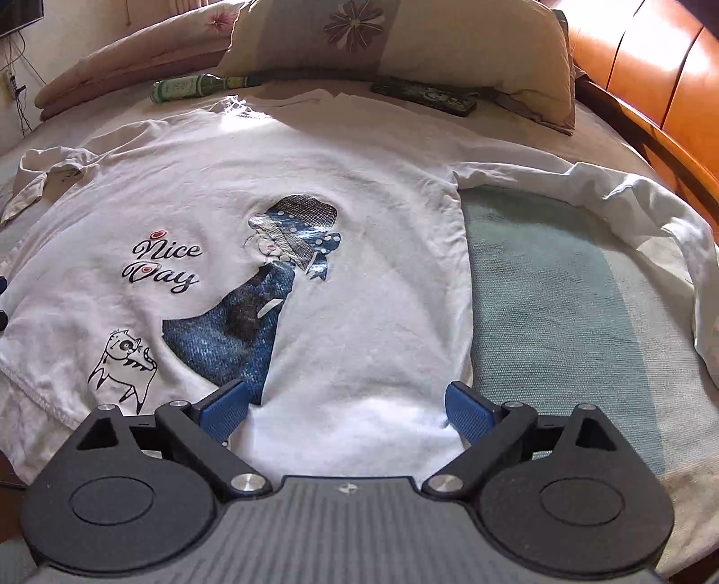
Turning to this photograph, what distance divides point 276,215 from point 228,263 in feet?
0.180

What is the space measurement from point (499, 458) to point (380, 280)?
14.6 centimetres

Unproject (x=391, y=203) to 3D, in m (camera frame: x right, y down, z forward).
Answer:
(0.033, -0.080, 0.242)

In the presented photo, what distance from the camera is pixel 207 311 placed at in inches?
7.28

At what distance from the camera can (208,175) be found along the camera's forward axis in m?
0.282

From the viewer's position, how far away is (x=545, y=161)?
26.9 centimetres

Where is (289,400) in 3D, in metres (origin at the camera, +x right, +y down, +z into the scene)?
(-0.028, 0.043, 0.155)

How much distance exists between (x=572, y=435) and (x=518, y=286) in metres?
0.148

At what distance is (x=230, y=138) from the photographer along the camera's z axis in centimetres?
33.5

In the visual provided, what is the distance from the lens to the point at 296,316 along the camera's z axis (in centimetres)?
18.4

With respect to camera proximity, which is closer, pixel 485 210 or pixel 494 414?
pixel 494 414

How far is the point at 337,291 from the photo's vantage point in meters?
0.195

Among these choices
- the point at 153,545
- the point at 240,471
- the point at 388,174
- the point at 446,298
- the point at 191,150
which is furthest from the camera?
the point at 191,150

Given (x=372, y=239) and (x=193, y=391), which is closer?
(x=193, y=391)

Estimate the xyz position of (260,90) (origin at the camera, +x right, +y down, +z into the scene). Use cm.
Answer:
(-15.1, -37.8, 47.6)

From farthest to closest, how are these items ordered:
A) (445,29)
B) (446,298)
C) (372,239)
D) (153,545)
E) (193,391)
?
(445,29)
(372,239)
(446,298)
(193,391)
(153,545)

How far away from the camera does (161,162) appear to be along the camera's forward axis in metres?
0.315

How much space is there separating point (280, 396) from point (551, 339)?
0.504ft

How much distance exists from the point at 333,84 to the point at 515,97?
311 mm

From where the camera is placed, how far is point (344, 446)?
0.140m

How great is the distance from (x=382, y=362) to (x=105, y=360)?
6.42 inches

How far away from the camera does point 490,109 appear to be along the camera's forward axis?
1.410ft

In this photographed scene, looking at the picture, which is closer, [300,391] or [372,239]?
[300,391]
